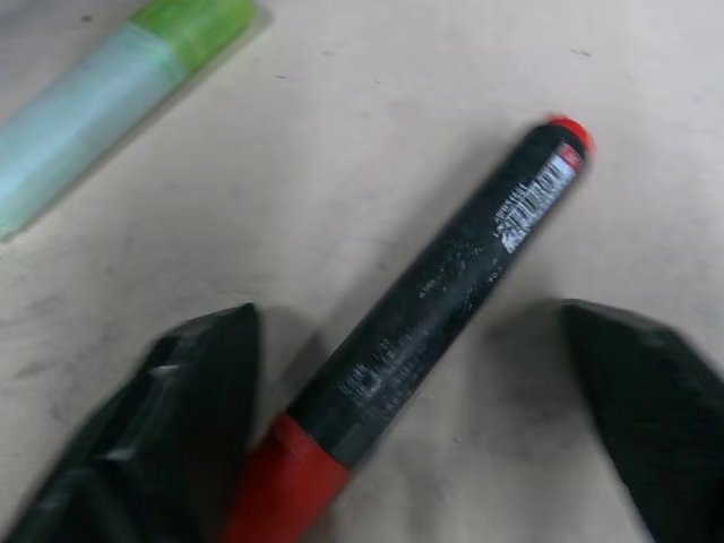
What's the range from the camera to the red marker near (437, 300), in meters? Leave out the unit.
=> 0.092
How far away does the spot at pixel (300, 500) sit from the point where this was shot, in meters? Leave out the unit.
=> 0.082
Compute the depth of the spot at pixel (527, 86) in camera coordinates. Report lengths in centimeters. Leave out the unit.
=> 12.4
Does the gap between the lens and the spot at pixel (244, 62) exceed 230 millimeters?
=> nope
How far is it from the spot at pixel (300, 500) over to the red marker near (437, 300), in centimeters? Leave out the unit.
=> 4.6
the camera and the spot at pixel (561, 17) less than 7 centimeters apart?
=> nope
